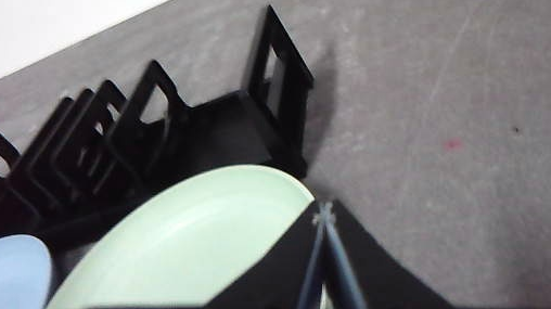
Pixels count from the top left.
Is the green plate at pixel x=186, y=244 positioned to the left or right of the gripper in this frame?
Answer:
left
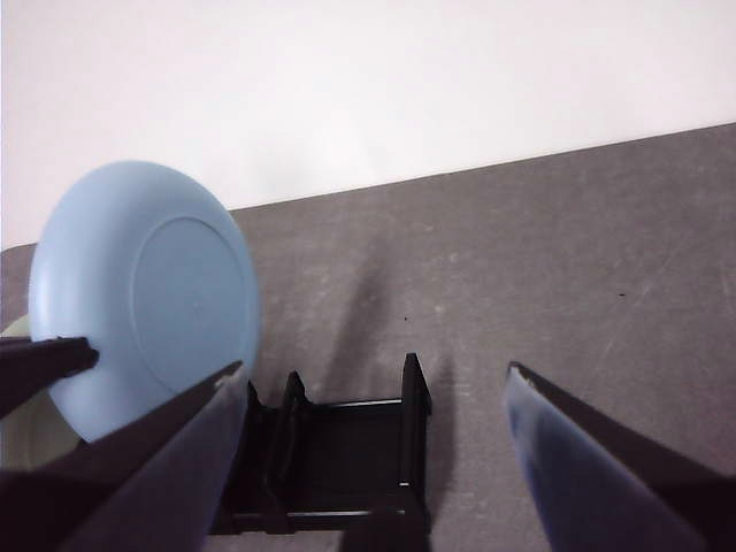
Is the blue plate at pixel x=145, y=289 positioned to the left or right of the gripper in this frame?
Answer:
left
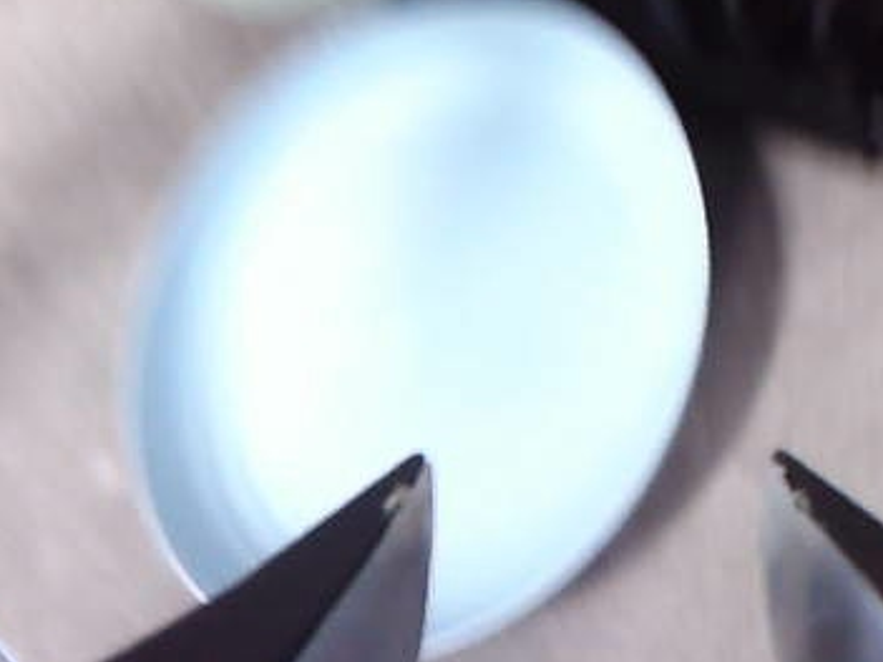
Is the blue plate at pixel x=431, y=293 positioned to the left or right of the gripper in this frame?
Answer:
left
